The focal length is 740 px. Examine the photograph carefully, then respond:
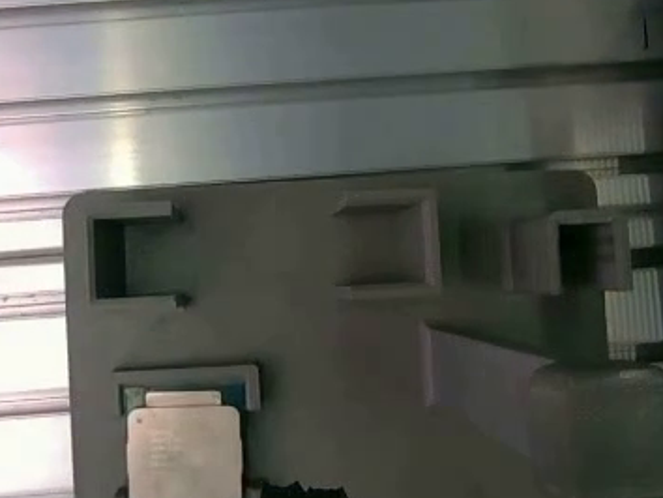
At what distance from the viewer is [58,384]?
291 millimetres

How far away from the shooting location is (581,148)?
0.32 m

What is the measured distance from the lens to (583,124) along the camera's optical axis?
0.32 metres

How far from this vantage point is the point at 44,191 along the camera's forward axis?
29.2 centimetres

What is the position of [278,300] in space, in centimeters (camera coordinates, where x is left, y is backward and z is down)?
(2.2, -29.7, 2.1)

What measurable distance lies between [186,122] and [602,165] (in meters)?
0.17

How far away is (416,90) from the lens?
0.31m

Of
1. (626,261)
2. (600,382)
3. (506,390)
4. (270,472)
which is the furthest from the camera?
(270,472)

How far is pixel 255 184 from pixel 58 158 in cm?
8.1

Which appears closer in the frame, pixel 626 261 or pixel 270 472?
pixel 626 261

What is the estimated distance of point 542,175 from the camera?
31.3 cm

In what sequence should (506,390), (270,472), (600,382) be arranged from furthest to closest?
(270,472) → (506,390) → (600,382)

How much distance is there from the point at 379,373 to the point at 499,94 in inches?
4.97

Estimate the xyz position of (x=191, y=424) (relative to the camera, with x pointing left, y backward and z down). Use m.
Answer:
(0.053, -0.277, 0.066)

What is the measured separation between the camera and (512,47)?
0.32 m

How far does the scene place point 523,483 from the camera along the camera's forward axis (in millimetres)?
309

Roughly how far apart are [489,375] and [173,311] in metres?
0.13

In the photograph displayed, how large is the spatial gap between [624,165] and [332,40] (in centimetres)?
13.4

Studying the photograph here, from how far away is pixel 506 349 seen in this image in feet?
0.71

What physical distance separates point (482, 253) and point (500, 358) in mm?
95

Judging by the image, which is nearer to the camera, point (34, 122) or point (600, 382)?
point (600, 382)

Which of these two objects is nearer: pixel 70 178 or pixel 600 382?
pixel 600 382

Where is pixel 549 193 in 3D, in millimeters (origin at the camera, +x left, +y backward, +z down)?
(-89, -314, -23)
